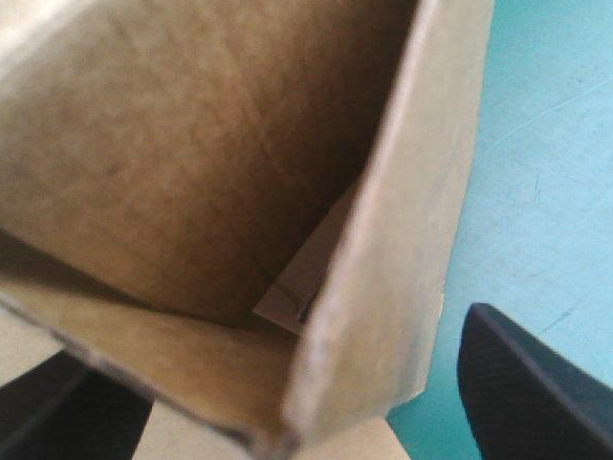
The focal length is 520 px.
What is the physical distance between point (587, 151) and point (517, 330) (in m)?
0.157

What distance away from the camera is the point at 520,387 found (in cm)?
9.4

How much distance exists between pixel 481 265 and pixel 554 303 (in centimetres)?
3.1

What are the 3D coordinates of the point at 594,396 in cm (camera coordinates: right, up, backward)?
(4.5, -2.6, -8.3)

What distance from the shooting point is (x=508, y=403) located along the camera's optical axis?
0.098 m

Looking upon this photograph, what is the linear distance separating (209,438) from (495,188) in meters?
0.164

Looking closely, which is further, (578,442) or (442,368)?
(442,368)

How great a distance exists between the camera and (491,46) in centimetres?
25.1

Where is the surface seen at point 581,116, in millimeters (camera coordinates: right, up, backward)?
(124, 51, -233)

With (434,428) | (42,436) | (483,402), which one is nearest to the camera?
(42,436)

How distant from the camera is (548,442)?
0.084 metres

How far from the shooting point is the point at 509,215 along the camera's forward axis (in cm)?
22.7

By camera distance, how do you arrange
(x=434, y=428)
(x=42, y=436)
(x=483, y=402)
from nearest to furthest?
(x=42, y=436) → (x=483, y=402) → (x=434, y=428)

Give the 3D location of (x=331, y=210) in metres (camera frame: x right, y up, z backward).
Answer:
(0.011, 0.009, -0.223)

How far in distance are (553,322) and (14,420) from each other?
0.648 ft

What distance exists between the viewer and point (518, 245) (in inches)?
8.78

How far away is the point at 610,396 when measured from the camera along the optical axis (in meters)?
0.083

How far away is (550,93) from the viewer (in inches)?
9.40

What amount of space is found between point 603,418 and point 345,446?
152mm

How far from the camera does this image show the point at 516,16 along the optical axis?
9.97 inches

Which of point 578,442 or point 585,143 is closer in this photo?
point 578,442

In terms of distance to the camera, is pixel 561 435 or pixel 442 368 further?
pixel 442 368

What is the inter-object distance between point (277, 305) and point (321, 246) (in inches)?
1.25
